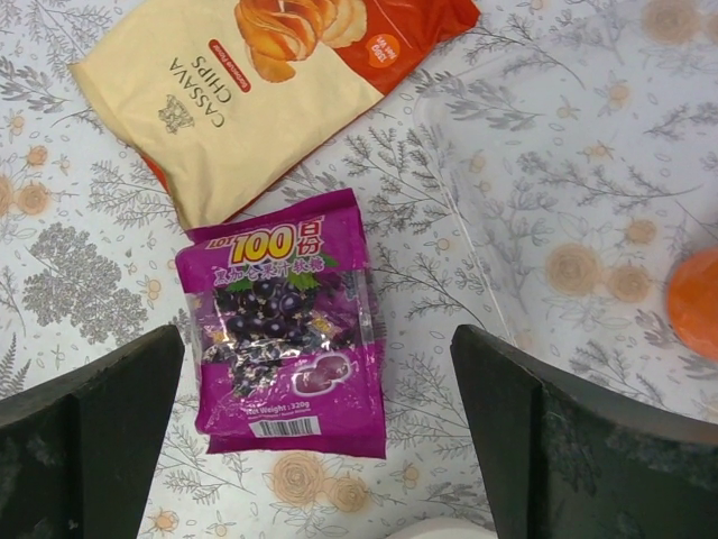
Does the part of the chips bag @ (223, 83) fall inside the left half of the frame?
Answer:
Yes.
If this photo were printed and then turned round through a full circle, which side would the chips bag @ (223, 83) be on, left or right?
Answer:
Left.
